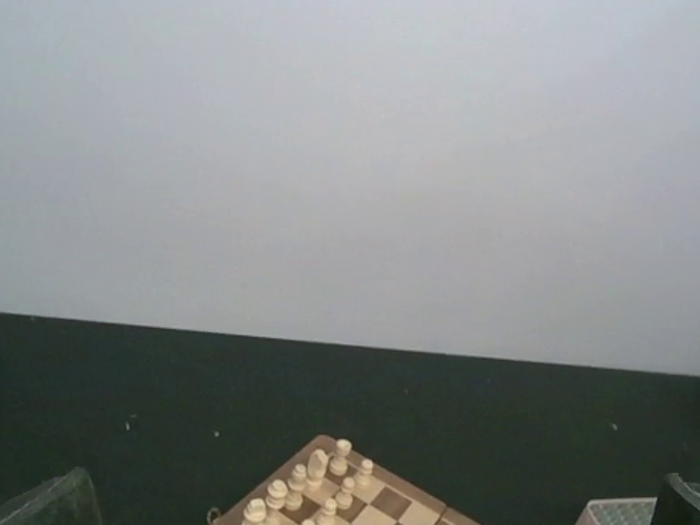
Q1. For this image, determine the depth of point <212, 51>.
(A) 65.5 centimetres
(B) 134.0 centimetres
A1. A

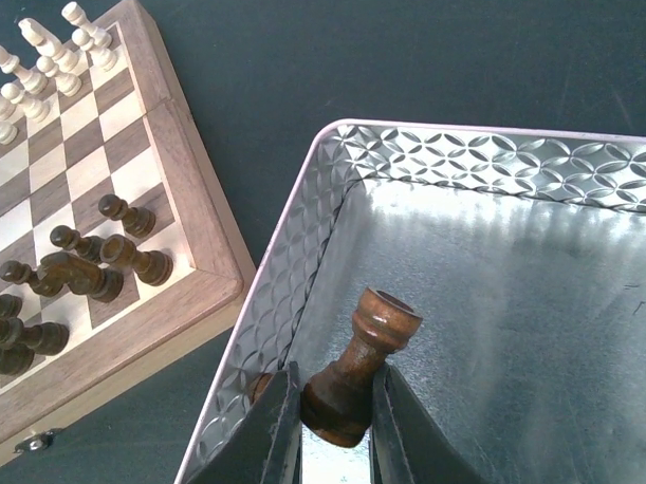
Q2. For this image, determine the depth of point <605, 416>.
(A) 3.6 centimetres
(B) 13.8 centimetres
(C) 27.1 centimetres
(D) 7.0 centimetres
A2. B

